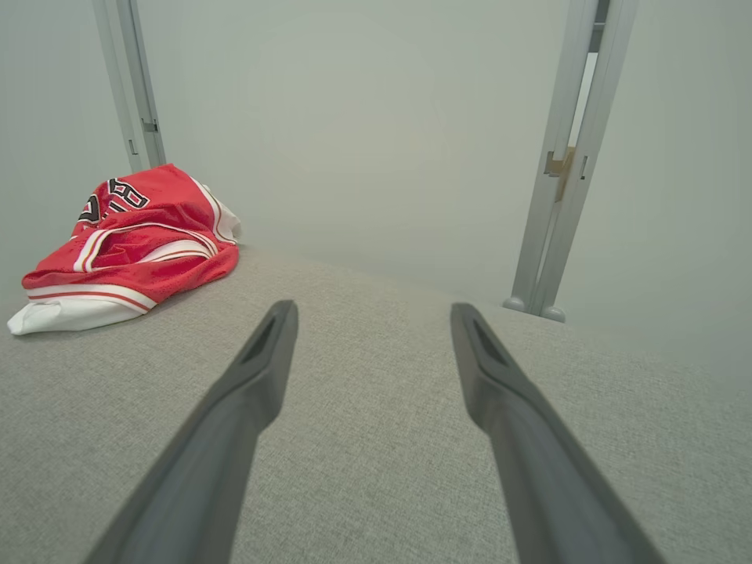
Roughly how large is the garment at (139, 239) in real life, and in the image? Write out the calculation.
Actual span ≈ 24.0 cm
Opposite edges: (27, 293), (219, 202)
Span in pixels = √((219 - 27)² + (293 - 202)²) = 212 px
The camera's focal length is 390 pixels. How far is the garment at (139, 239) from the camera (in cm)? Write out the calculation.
Depth = focal length × actual span / span in pixels = 390 × 24.0 / 212 = 44.2 cm
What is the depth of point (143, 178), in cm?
50.6
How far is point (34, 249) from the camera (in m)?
0.808
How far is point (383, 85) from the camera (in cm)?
68.9
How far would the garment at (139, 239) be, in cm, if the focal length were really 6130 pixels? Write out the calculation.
Depth = focal length × actual span / span in pixels = 6130 × 24.0 / 212 = 694.0 cm
